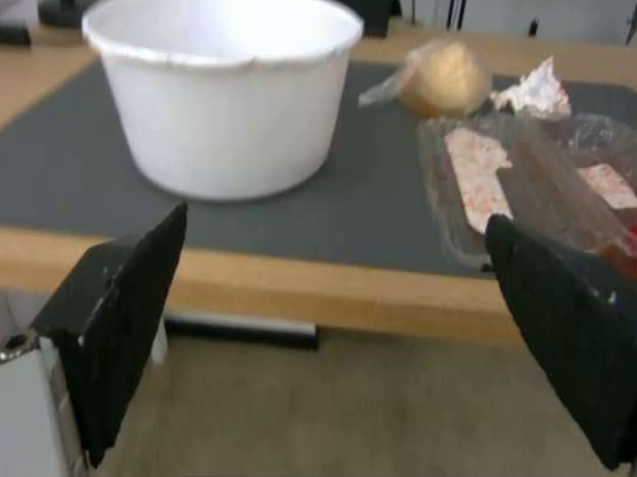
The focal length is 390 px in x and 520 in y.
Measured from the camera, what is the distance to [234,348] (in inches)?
49.74

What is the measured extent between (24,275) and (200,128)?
0.143m

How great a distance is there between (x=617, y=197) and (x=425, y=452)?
880 millimetres

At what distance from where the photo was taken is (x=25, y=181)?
1.012 feet

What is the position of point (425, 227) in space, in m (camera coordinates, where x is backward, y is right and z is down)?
(-0.312, 0.084, -0.007)

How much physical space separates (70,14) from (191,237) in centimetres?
55.3

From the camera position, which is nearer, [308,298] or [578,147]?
[308,298]

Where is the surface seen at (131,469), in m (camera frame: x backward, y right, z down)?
(-0.973, -0.473, 0.439)

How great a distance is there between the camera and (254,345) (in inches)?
50.49

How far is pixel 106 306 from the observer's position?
0.257 ft

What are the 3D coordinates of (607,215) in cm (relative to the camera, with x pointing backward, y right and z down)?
(-27.8, 20.2, -1.2)

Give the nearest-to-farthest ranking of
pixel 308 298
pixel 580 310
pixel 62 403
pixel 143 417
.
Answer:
1. pixel 62 403
2. pixel 580 310
3. pixel 308 298
4. pixel 143 417

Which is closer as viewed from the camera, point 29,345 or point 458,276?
point 29,345

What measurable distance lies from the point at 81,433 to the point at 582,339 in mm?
108

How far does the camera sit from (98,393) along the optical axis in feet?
0.249

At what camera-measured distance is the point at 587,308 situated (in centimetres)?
8.9

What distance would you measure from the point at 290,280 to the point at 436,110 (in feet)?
0.910

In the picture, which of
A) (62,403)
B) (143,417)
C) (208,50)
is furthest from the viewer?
(143,417)

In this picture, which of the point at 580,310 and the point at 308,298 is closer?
the point at 580,310

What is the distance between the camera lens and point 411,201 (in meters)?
0.336

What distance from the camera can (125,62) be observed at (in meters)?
0.254

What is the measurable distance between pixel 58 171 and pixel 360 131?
287mm

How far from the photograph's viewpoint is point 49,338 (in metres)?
0.071
